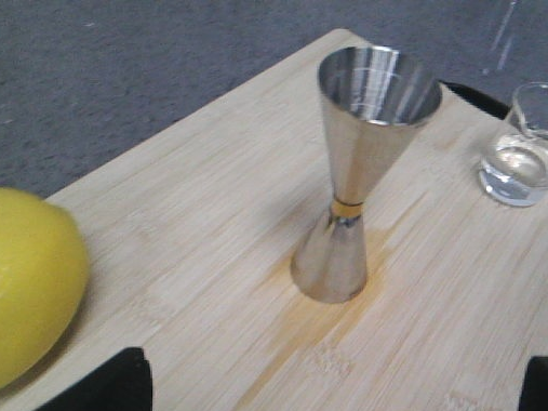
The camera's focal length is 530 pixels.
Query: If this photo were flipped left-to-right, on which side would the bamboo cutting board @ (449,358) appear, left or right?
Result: left
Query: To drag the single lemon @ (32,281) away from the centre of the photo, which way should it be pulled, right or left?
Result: left
